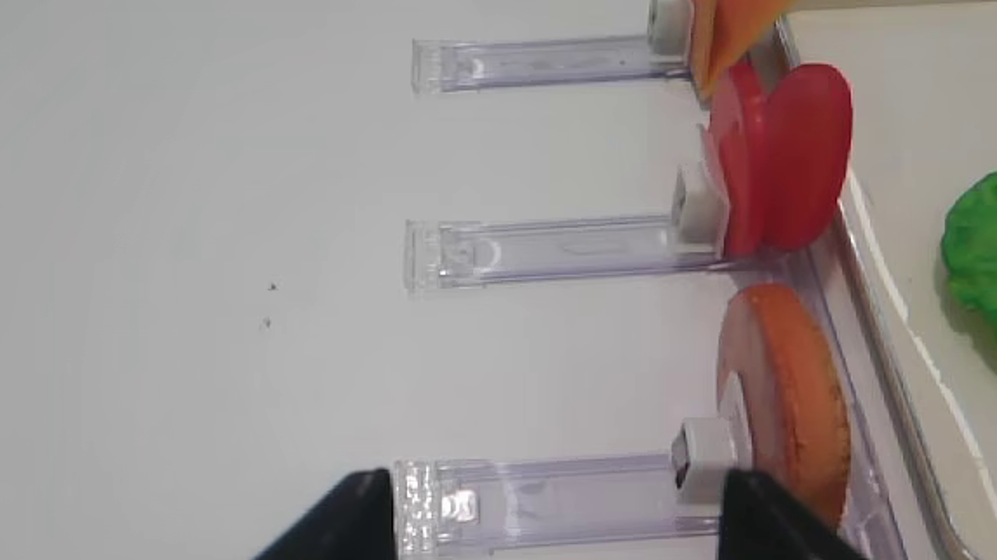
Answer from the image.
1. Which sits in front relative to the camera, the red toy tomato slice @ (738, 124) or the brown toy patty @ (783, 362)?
the brown toy patty
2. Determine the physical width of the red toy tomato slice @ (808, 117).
0.029 m
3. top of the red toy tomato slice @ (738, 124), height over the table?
0.084 m
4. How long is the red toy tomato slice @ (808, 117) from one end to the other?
0.072 m
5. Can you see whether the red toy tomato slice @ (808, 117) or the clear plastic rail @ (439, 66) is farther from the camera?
the clear plastic rail
